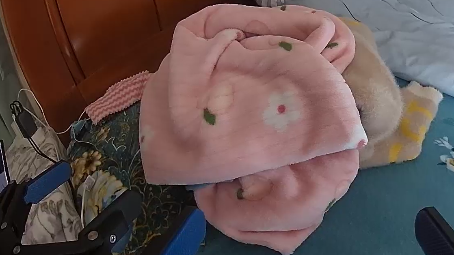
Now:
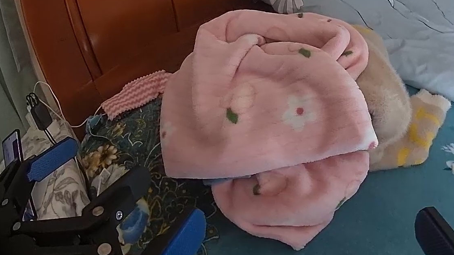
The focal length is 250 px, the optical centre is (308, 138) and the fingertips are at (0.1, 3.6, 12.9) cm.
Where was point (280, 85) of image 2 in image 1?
[260, 82]
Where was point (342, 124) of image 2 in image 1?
[328, 122]
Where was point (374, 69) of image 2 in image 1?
[362, 61]
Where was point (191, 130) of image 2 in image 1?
[169, 134]
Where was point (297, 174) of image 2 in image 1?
[282, 176]
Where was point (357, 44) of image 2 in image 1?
[343, 36]
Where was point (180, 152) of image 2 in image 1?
[160, 157]
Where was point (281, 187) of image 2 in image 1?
[266, 190]
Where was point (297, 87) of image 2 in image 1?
[279, 83]
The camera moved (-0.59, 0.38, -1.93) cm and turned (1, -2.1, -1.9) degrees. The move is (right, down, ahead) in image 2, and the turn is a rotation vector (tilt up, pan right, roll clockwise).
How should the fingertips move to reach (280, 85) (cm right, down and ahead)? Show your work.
Same point in image 1: (260, 82)
Lens distortion: small
Corrected for the turn = (260, 82) rotated by (-1, 2.1, 1.9) degrees = (271, 86)
Parallax in x = 271 − 280 = -9 px, too small to triangulate
Depth by eye ≈ 25.6 cm
Right of the camera = (x − centre x) × depth ÷ focal length = (280 − 308) × 25.6 ÷ 250 = -2.9 cm
Down from the camera = (y − centre y) × depth ÷ focal length = (85 − 138) × 25.6 ÷ 250 = -5.4 cm
From the fingertips = (right, down, depth) − fingertips = (-2.9, -5.4, 25.6) − (0.1, 3.6, 12.9) = (-3.0, -9.0, 12.7) cm
Would closing now pinch that exact spot? no
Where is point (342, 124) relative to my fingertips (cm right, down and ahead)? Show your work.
Same point in image 1: (328, 122)
Lens distortion: small
Corrected for the turn = (328, 122) rotated by (-1, 2.1, 1.9) degrees = (338, 127)
Parallax in x = 338 − 342 = -4 px, too small to triangulate
Depth by eye ≈ 24.1 cm
Right of the camera = (x − centre x) × depth ÷ focal length = (342 − 308) × 24.1 ÷ 250 = 3.3 cm
Down from the camera = (y − centre y) × depth ÷ focal length = (124 − 138) × 24.1 ÷ 250 = -1.3 cm
From the fingertips = (right, down, depth) − fingertips = (3.3, -1.3, 24.1) − (0.1, 3.6, 12.9) = (3.2, -4.9, 11.2) cm
Would closing now pinch that exact spot? no
